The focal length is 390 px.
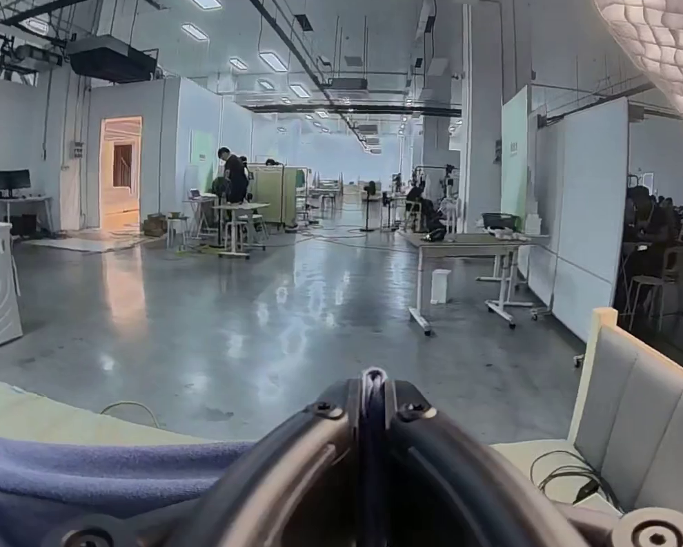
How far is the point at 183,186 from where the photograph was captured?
22.003 feet

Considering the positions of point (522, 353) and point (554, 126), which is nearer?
point (522, 353)

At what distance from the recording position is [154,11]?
5774mm

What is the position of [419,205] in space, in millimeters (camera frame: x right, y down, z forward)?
(1362, -1183, 6726)

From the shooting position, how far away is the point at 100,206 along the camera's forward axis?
264.85 inches

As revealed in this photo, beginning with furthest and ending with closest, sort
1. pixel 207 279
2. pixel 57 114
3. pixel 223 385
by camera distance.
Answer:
pixel 57 114
pixel 207 279
pixel 223 385

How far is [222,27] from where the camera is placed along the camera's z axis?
6.197m

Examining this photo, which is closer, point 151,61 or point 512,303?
point 512,303

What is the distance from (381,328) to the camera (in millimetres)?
3189

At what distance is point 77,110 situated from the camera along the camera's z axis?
617.8 centimetres

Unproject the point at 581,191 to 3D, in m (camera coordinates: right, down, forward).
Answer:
(1.874, -0.597, 2.646)

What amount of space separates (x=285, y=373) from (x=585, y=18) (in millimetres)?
7408

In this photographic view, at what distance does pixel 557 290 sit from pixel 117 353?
3543mm

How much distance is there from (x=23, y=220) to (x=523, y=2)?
30.975 ft

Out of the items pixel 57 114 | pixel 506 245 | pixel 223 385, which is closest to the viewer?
pixel 223 385

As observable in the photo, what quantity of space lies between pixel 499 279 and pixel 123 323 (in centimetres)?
407.7

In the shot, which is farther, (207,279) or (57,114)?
(57,114)

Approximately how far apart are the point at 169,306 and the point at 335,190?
4.050 metres

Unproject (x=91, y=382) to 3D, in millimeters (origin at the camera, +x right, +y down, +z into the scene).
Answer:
(-1482, 688, 2008)

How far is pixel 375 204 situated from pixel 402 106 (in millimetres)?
1901

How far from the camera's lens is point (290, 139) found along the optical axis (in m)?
6.990

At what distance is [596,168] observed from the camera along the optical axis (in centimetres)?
236.3

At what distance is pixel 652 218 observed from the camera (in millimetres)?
3260
